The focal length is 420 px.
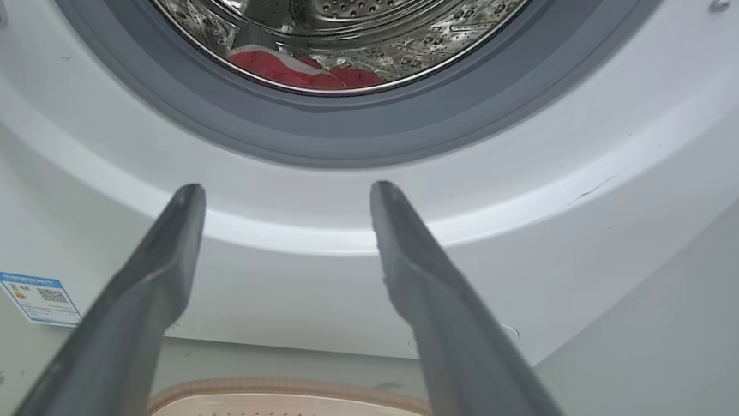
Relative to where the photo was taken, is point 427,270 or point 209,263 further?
point 209,263

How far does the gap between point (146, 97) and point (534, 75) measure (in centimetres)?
24.3

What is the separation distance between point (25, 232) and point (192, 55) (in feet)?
0.694

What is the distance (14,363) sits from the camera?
43.8cm

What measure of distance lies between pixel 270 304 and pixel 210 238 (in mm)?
114

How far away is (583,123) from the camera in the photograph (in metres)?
0.292

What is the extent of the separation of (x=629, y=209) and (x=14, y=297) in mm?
574

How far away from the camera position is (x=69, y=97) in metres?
0.246

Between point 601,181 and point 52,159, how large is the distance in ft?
1.247

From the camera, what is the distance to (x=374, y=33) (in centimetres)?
60.6

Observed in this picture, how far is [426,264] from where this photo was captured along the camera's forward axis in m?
0.083

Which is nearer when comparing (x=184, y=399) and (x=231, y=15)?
(x=184, y=399)

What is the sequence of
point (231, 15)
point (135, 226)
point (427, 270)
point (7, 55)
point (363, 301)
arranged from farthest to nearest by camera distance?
1. point (231, 15)
2. point (363, 301)
3. point (135, 226)
4. point (7, 55)
5. point (427, 270)

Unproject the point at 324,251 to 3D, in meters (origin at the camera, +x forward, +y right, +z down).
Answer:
(0.353, -0.038, 0.036)

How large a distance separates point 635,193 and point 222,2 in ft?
1.793

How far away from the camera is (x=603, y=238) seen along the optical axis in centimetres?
35.4

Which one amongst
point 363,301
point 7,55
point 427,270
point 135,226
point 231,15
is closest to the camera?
point 427,270

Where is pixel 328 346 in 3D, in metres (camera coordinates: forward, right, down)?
(0.493, -0.048, 0.157)

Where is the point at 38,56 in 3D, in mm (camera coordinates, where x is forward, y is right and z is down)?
(223, -206, -94)

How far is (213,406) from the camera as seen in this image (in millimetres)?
353

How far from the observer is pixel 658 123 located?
0.288 metres

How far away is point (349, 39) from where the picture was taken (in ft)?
2.004

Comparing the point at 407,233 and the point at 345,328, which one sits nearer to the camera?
the point at 407,233
